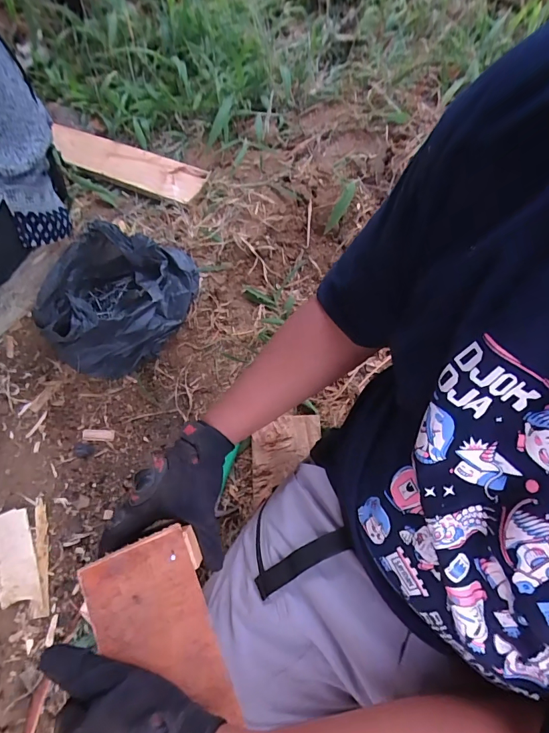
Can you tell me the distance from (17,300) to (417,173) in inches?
29.37

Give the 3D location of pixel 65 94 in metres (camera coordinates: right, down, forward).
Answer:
(-0.574, -0.743, 1.093)

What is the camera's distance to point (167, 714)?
282 mm

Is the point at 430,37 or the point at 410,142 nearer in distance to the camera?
the point at 410,142

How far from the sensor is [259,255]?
0.759 meters

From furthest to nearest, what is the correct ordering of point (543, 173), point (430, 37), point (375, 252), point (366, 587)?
point (430, 37) → point (366, 587) → point (375, 252) → point (543, 173)

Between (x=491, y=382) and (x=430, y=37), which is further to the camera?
(x=430, y=37)

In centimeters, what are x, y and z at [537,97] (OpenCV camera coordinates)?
(13.4, -13.7, 20.3)

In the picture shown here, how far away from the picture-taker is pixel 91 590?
1.107 ft

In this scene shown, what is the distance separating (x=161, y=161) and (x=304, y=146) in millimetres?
312

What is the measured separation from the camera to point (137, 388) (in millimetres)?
703

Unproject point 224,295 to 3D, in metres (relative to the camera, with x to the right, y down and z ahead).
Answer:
(-0.094, -0.133, 0.742)

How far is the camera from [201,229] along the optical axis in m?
0.756

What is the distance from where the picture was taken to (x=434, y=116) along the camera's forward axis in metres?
0.730

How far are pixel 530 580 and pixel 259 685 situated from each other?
1.024 feet

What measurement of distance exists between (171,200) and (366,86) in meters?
0.456

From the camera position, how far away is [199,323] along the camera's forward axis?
2.414ft

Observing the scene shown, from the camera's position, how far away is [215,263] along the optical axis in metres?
0.763

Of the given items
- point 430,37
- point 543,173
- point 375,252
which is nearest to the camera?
point 543,173

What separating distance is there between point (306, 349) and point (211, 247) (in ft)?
1.319

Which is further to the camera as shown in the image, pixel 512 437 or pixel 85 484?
pixel 85 484

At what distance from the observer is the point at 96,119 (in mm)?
1009

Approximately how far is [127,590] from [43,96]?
4.519 ft
